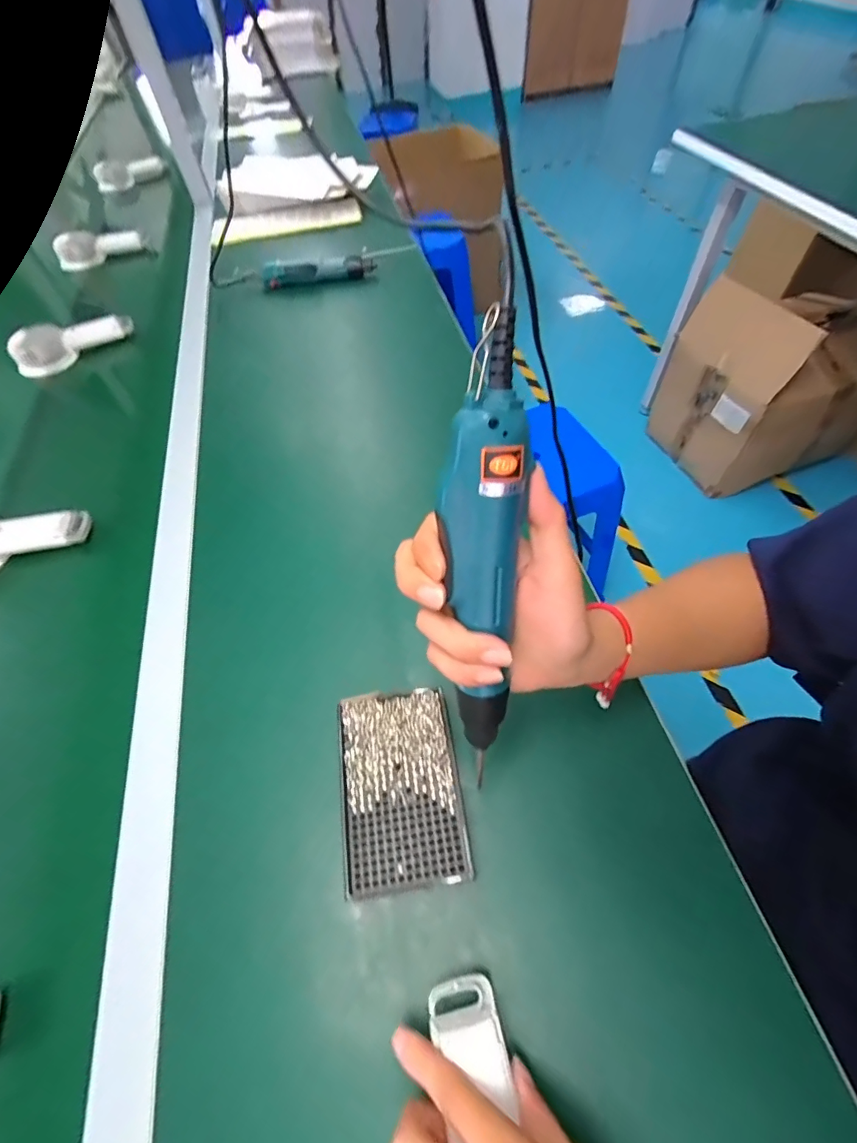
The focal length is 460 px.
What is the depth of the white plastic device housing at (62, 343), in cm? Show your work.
Edge pixels: (6, 349), (133, 333)
Actual size ≈ 21.8 cm
Size in the image = sqrt((133 - 6)^2 + (349 - 333)^2) = 128 px
Distance from the camera = focal length * actual size / size in the image = 460 * 21.8 / 128 = 78.3 cm
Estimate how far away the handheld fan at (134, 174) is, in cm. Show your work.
Edge pixels: (93, 175), (166, 169)
Actual size ≈ 21.0 cm
Size in the image = sqrt((166 - 93)^2 + (175 - 169)^2) = 73 px
Distance from the camera = focal length * actual size / size in the image = 460 * 21.0 / 73 = 132.3 cm
